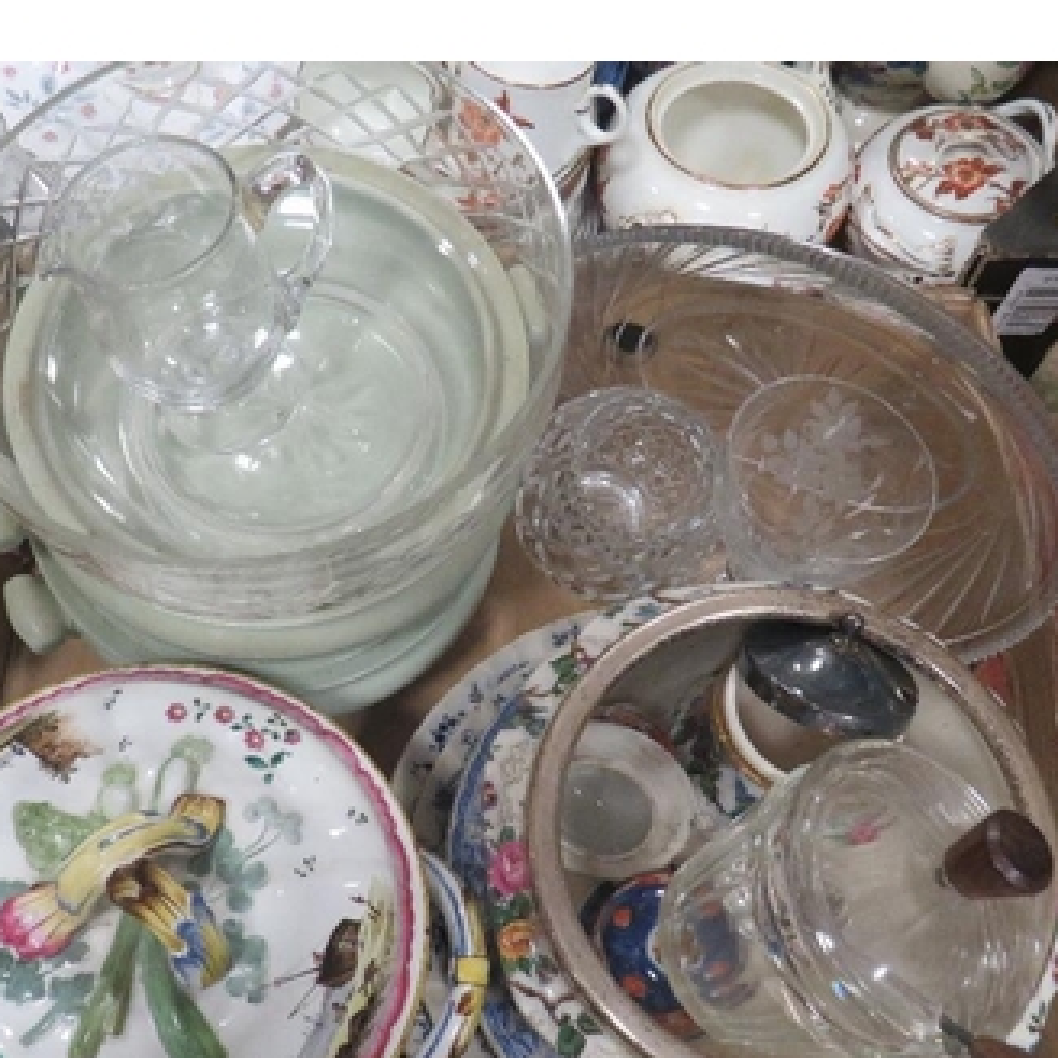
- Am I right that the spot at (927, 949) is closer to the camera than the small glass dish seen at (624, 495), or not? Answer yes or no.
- yes
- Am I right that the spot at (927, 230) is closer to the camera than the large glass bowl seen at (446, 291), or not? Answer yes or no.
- no
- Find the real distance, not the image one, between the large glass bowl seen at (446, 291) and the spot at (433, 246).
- 17 mm
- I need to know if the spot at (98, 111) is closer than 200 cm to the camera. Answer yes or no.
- yes
